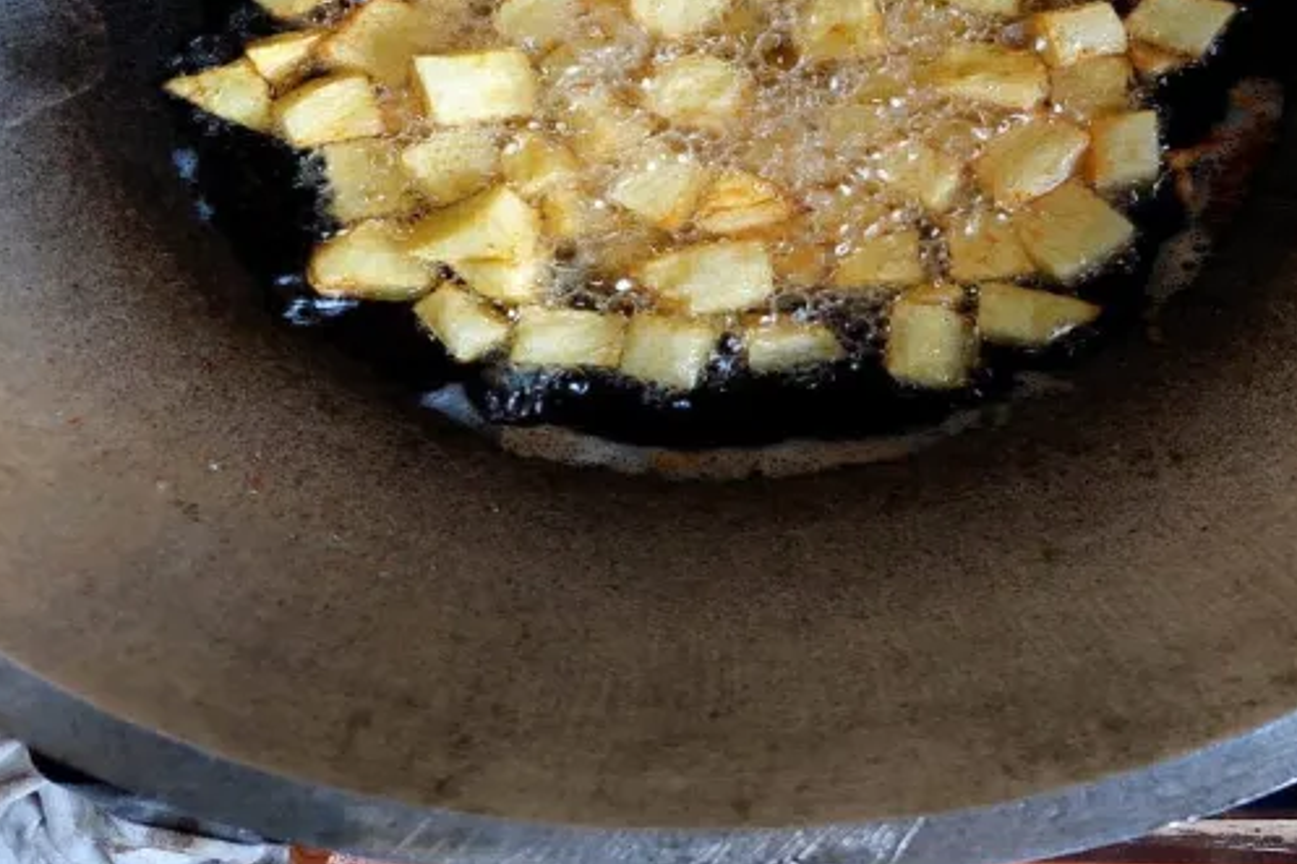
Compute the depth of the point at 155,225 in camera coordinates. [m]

0.377

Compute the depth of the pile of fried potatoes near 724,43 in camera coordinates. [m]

0.406

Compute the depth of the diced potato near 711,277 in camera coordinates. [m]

0.378

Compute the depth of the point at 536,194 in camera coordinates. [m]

0.385

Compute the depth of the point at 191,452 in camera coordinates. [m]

0.341

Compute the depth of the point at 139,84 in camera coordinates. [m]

0.398

